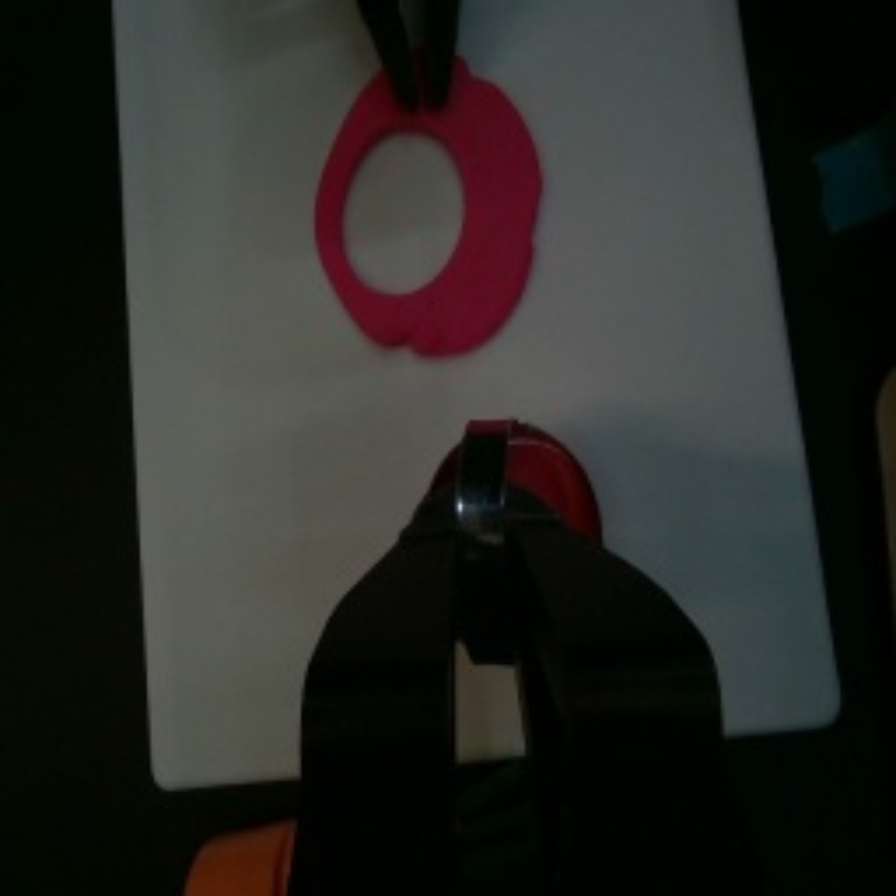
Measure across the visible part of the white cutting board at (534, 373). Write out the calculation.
Physical size ≈ 27.3 cm
Opposite edges: (133, 394), (790, 360)
Apparent size = sqrt((790 - 133)^2 + (394 - 360)^2) = 658 px
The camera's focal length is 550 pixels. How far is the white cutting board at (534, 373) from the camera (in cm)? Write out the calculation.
Depth = focal length * physical size / apparent size = 550 * 27.3 / 658 = 22.8 cm
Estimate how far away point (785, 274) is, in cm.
20.4
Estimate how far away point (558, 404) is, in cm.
21.4
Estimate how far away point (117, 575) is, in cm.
24.2
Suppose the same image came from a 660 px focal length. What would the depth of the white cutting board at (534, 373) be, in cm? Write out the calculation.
Depth = focal length * physical size / apparent size = 660 * 27.3 / 658 = 27.4 cm
